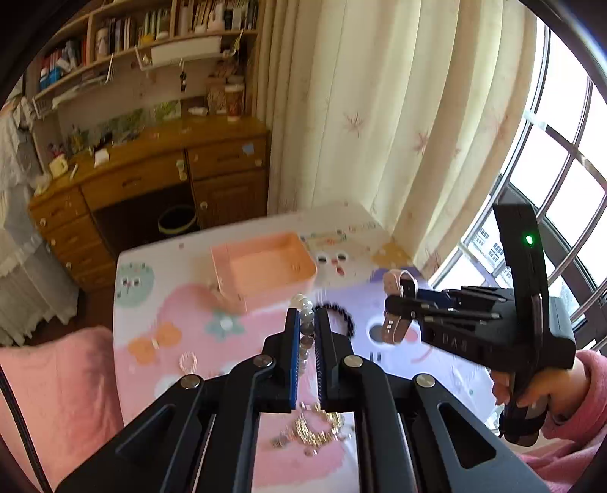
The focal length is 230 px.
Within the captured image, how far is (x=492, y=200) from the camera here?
15.77 inches

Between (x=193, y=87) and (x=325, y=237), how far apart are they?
1162mm

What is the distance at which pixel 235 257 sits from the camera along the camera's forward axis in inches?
18.17

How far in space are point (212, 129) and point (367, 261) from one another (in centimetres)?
83.0

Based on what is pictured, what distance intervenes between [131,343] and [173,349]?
91 mm

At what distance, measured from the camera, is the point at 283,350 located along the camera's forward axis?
0.08m

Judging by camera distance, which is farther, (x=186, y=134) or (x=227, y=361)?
(x=186, y=134)

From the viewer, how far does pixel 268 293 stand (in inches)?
14.77

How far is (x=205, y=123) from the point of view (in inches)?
34.73

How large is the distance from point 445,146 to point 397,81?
203 millimetres

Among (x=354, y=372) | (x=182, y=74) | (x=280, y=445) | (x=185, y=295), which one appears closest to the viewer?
(x=354, y=372)

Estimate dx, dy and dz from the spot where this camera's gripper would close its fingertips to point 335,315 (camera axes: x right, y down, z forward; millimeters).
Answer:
(61, 71, 281)

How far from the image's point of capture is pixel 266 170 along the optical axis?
0.98 metres

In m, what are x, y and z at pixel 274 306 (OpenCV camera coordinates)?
(-0.050, 0.088, 0.411)

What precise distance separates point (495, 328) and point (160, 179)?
3.356ft

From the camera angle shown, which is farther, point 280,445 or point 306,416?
point 306,416

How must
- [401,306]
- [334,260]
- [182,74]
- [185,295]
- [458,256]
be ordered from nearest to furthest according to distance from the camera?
[401,306]
[185,295]
[334,260]
[458,256]
[182,74]

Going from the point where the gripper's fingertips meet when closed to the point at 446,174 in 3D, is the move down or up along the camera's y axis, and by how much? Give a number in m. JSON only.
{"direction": "up", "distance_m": 0.189}

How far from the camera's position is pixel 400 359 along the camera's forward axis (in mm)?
361

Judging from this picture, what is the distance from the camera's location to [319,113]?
1.797ft

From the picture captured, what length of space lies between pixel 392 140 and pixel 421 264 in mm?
291

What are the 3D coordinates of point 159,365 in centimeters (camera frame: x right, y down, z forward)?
(-23.7, 17.9, 30.5)

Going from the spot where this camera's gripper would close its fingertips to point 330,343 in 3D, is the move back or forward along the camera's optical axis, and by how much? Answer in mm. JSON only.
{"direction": "back", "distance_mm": 42}

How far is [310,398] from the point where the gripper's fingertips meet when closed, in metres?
0.25

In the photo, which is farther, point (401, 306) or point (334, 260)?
point (334, 260)

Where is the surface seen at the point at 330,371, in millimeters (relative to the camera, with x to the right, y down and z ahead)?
(10, 39, 72)

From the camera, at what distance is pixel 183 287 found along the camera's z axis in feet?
1.35
